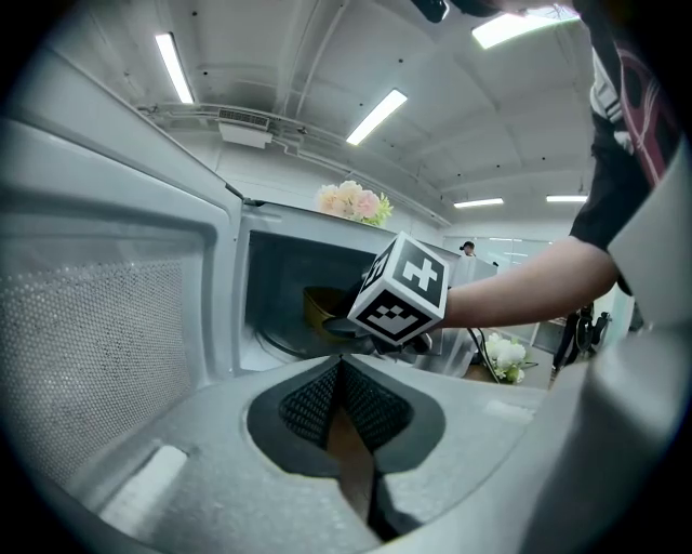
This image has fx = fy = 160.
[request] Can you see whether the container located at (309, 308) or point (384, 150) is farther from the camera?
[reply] point (384, 150)
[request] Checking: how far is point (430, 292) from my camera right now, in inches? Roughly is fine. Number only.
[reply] 5
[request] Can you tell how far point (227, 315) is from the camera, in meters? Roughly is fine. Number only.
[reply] 0.15
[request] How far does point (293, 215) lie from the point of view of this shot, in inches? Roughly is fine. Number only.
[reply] 7
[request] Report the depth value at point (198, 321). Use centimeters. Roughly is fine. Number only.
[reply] 11
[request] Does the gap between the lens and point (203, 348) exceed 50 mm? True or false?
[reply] True
